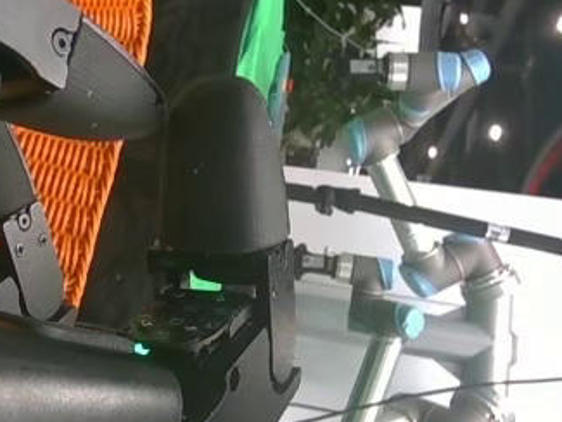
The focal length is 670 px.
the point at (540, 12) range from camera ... 18.8 feet
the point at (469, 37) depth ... 18.9 feet
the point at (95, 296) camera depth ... 2.9 feet
